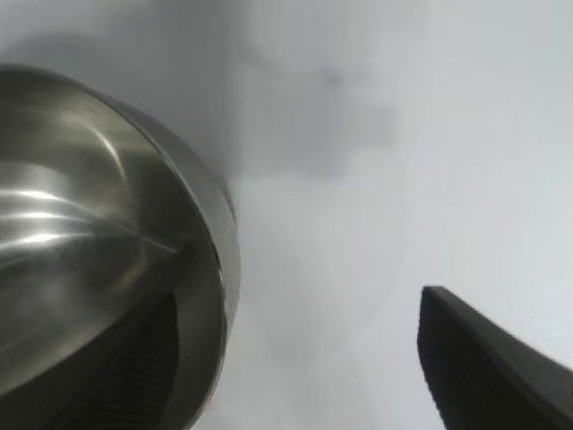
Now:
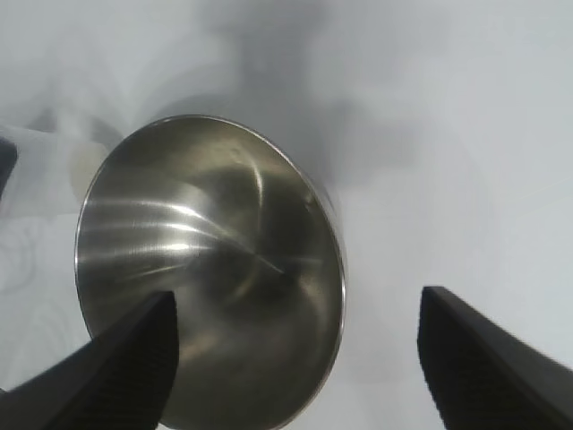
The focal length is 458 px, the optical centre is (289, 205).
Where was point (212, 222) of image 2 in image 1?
[78, 204]
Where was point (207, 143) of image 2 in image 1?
[48, 109]
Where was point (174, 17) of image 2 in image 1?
out of view
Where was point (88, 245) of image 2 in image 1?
out of view
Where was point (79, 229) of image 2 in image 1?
out of view
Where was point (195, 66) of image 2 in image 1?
out of view
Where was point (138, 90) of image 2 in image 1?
out of view
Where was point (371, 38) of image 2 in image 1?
out of view
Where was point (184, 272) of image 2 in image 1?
[53, 267]
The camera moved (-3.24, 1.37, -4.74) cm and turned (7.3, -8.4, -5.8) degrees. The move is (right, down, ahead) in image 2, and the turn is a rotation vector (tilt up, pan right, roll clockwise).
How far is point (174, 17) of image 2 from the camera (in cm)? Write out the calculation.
Match in image 1: out of view, so can't triangulate
Depth by eye ≈ 40.9 cm
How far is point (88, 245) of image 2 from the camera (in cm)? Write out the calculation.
Match in image 1: out of view, so can't triangulate
Depth by eye ≈ 32.1 cm
